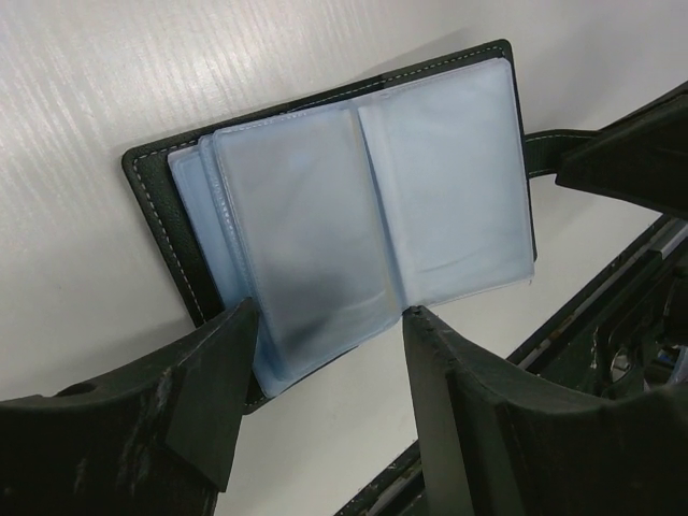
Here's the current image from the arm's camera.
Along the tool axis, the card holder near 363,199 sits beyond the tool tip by 1.8 in.
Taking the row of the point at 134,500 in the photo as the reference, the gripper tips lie above it.
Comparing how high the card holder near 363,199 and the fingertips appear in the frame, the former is higher.
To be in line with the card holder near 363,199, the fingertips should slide 0.5 in to the right.
